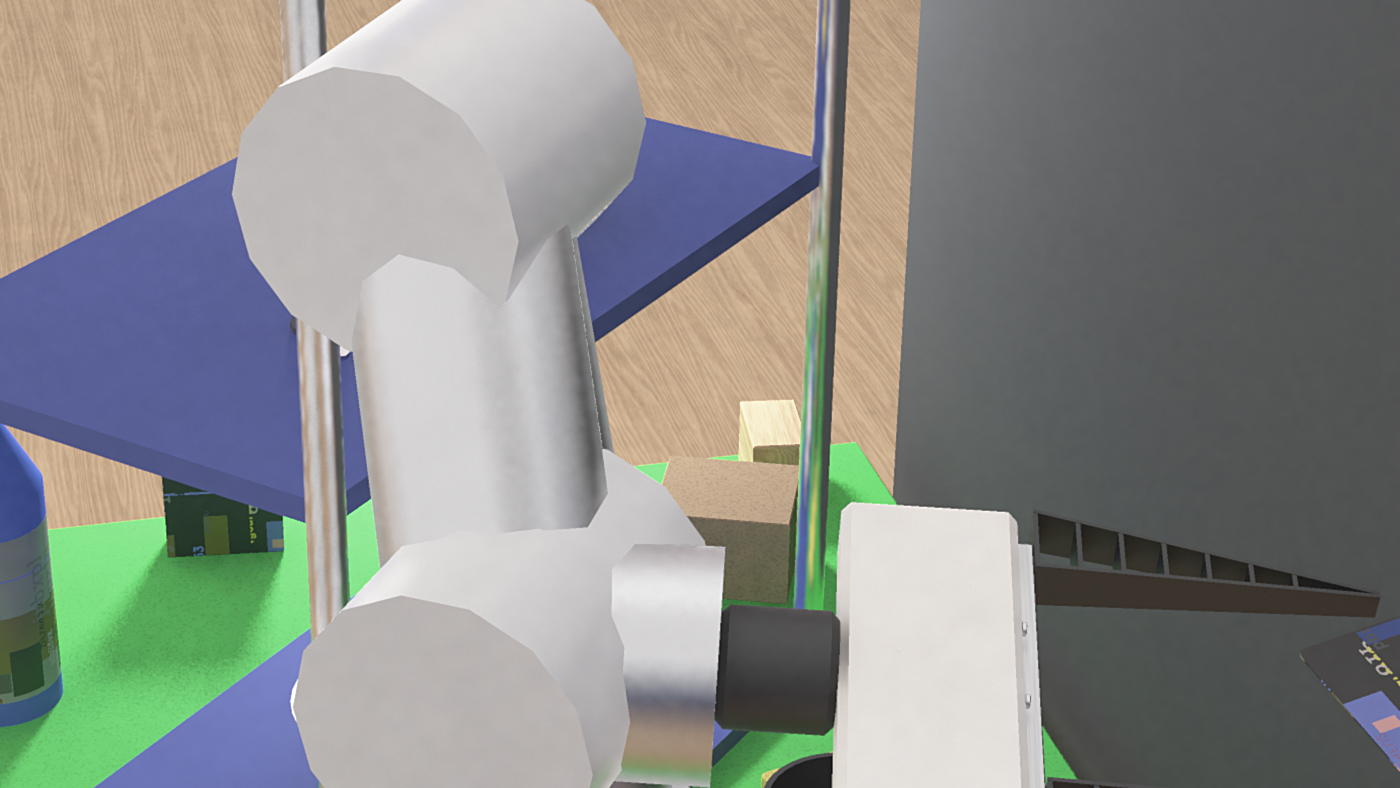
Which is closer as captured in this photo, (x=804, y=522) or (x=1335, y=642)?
(x=1335, y=642)

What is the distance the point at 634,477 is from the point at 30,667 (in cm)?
69.5

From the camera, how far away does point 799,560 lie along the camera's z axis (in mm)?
1615

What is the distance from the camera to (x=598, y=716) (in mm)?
923

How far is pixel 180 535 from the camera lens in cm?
175.6

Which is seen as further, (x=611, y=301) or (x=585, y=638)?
(x=611, y=301)

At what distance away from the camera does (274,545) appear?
1.769 meters

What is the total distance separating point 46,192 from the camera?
4459mm

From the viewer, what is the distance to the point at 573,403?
97.6cm

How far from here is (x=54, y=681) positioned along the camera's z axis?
1610mm

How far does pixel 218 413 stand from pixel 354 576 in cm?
51.4

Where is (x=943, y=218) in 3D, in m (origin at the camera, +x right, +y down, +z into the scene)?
(0.151, -0.109, 1.795)

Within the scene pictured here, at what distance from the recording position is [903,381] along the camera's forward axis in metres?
1.907

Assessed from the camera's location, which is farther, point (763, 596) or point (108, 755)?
point (763, 596)

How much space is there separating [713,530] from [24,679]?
406 mm

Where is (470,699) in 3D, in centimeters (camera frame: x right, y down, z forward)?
(-7.3, 9.8, 92.2)

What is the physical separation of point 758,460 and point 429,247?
86.5cm
